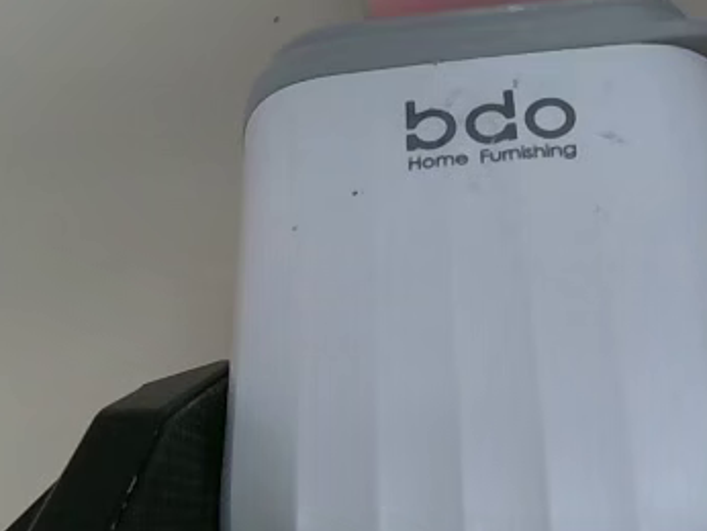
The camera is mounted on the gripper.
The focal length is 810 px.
How much farther into the scene does the point at (374, 197) lie than the point at (438, 519) in centimeters? Round it. Number only.

2

Estimate the camera's range to the white case near (511, 407). (Unit: centimeters) Round it. Number only.

7

Estimate the distance between the camera and the point at (542, 338). (Unit: centimeters) Round it. Number only.

8

Find the depth of the point at (511, 382). (Unit: centimeters) Round it. Number only.

7

